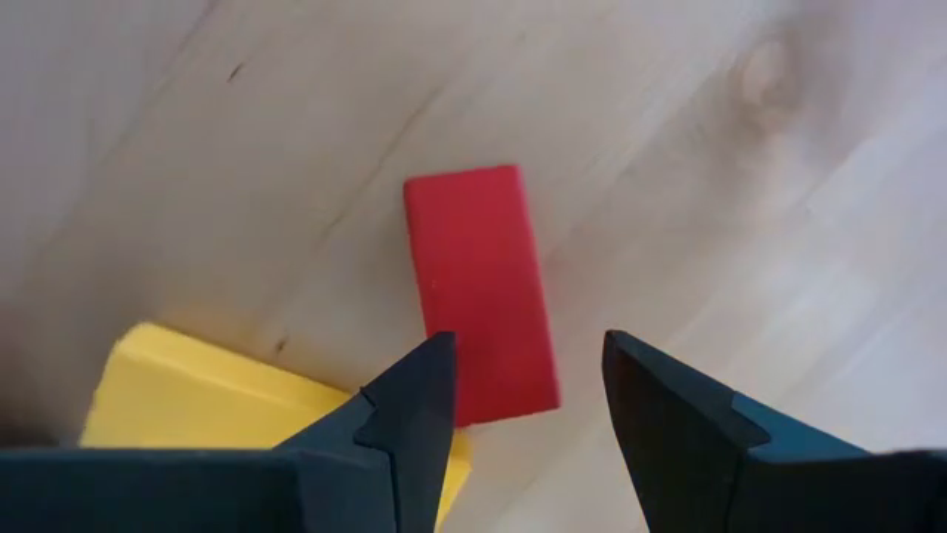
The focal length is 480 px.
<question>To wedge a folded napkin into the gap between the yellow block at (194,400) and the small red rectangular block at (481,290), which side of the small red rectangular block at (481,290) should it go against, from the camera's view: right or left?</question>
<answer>left</answer>
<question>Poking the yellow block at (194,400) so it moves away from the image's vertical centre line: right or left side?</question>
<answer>right</answer>
